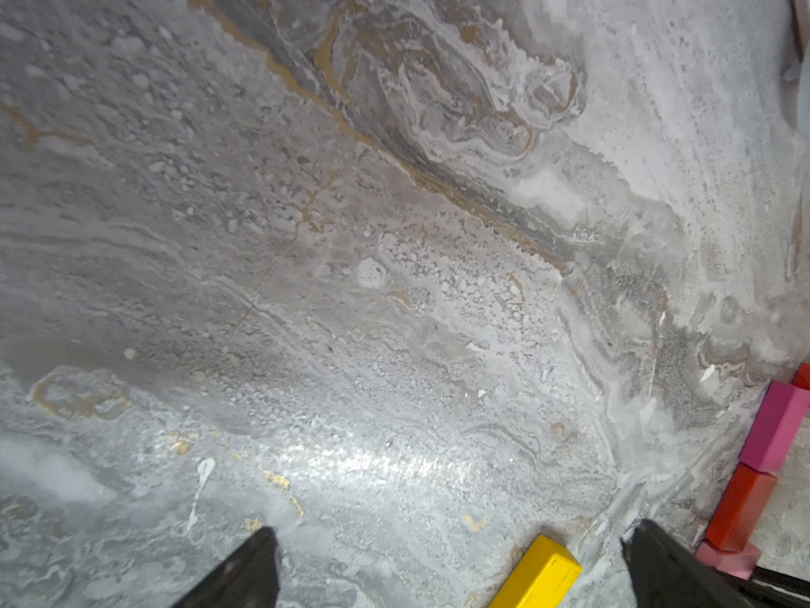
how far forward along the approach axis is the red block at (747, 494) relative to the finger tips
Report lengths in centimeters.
12.1cm
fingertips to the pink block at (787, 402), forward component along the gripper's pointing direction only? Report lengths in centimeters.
13.9cm
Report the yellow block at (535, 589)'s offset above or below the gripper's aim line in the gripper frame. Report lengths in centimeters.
Down 11.3cm
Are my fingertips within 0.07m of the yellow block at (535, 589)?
No
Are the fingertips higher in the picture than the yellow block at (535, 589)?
Yes
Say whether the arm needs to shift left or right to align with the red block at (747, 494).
Right
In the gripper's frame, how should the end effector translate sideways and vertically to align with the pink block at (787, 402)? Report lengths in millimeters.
Right 227mm and down 64mm
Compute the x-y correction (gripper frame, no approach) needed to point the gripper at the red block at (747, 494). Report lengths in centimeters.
Right 21.0cm and down 12.7cm
